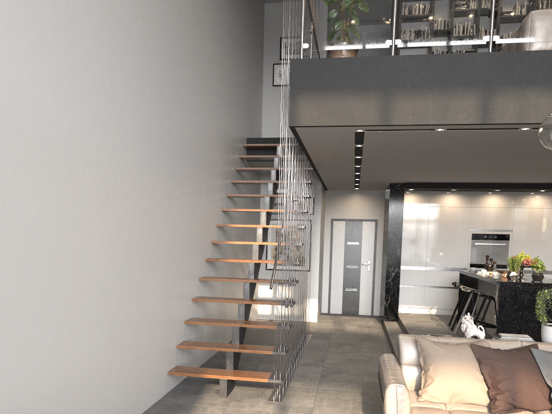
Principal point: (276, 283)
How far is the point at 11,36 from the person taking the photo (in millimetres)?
2484

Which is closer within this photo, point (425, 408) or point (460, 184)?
point (425, 408)

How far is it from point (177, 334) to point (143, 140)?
203 centimetres

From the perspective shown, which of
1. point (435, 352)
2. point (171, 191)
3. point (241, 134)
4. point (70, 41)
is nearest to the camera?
point (70, 41)

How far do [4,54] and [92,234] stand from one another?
48.5 inches

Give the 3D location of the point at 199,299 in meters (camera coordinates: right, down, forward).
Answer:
(-0.89, 0.19, 5.44)

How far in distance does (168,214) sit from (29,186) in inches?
79.9

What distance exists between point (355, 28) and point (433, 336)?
9.47ft

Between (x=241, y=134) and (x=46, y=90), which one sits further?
(x=241, y=134)

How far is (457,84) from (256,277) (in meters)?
3.07

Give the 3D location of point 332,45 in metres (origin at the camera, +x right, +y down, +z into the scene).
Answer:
(0.52, -2.20, 4.34)

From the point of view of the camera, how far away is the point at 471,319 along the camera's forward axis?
13.8 feet

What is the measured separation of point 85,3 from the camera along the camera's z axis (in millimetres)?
3140

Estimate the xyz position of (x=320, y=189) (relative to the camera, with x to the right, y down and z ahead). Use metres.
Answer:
(0.84, -1.79, 8.93)

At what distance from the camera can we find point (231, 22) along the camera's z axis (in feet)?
21.8

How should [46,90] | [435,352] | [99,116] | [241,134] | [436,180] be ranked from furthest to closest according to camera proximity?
1. [436,180]
2. [241,134]
3. [435,352]
4. [99,116]
5. [46,90]

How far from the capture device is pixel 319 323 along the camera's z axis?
9.01 meters

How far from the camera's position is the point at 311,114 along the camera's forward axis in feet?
14.3

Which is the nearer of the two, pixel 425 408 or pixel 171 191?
pixel 425 408

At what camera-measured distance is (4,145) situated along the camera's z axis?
8.10 ft

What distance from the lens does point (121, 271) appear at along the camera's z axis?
12.4ft

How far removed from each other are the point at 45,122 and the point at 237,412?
2.83 metres

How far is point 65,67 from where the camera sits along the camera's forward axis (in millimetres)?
2952
